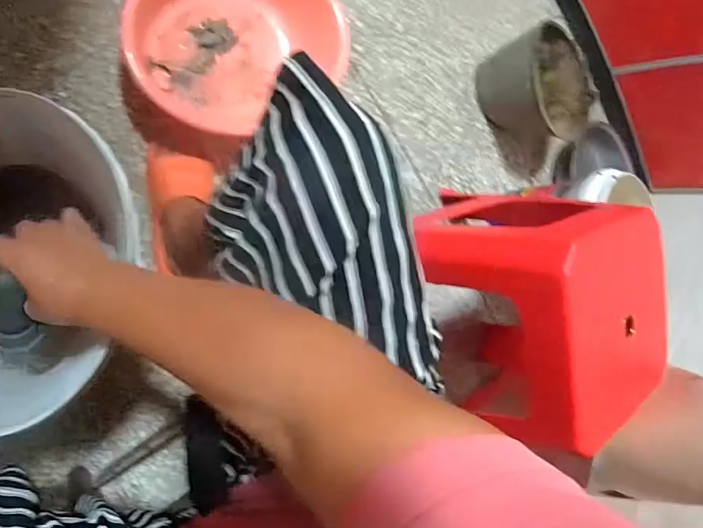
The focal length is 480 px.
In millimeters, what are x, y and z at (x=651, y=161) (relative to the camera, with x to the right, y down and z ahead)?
(971, -385, 1335)

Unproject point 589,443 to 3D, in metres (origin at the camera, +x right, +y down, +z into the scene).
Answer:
(0.304, 0.218, 0.521)

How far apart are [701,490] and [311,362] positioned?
54.6cm

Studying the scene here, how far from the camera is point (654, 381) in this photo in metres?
0.600

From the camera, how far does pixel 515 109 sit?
1.105m

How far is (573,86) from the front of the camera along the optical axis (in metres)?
1.026

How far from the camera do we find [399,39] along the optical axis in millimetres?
941

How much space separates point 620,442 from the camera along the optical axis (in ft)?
1.904

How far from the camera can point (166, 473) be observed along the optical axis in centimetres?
69.0

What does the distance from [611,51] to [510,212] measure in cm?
92.6

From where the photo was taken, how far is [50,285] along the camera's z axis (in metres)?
0.316

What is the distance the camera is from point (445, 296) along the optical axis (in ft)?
3.372

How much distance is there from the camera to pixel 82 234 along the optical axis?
0.350 meters

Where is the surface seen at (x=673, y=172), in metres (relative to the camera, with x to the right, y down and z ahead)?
(1.053, -0.359, 1.312)
